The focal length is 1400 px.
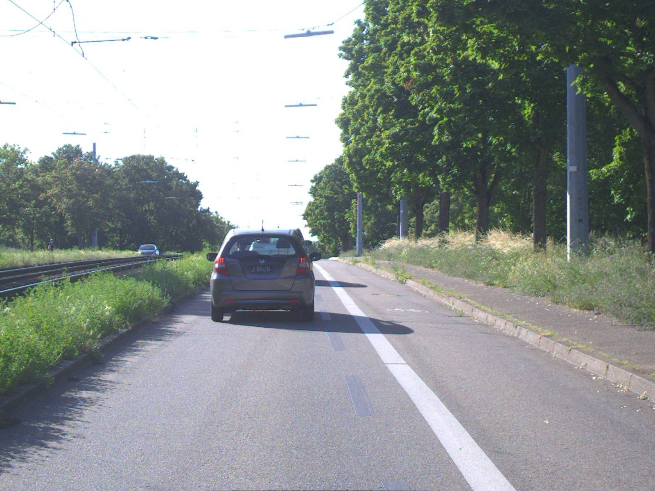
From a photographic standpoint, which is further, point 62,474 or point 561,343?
point 561,343

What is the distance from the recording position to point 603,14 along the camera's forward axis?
21.9 m

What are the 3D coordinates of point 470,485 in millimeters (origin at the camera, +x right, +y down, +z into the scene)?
(847, 1415, 8341)

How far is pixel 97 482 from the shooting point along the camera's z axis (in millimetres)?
8394

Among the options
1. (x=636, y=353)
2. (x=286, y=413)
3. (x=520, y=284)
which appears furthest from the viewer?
(x=520, y=284)

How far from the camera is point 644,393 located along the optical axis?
1354 centimetres

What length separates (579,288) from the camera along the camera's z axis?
82.3 feet

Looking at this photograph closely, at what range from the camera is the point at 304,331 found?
20380mm

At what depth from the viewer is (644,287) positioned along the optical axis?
1974 cm

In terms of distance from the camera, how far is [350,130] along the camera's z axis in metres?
71.9

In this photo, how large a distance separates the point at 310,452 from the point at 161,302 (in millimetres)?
13592

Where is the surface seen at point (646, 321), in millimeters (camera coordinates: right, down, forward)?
(4427, 1045, 19535)

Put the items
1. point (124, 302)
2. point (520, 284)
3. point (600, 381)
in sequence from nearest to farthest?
point (600, 381) → point (124, 302) → point (520, 284)

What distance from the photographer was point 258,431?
1040cm

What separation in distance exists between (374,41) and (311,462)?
50610 mm

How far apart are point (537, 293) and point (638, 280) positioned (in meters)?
5.46

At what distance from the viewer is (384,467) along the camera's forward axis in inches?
356

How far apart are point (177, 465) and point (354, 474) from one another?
1.15 metres

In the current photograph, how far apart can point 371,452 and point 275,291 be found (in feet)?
39.4

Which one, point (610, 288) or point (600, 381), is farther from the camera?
point (610, 288)

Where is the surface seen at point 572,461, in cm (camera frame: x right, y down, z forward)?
(164, 144, 943)

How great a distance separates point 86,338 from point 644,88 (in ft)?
56.6

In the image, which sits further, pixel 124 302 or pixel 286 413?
pixel 124 302
